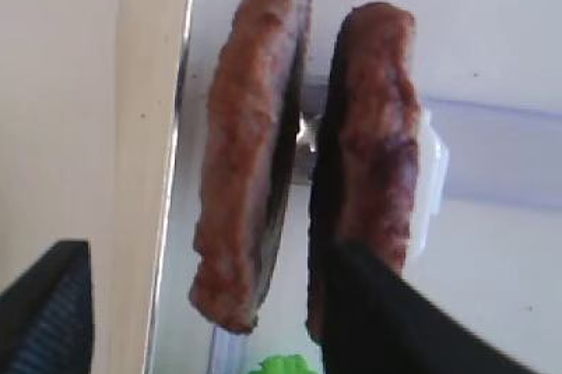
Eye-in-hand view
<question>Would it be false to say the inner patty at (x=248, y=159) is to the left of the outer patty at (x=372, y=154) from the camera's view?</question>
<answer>No.</answer>
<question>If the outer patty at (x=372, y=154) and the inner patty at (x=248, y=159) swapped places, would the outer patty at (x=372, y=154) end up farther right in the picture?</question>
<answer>No.</answer>
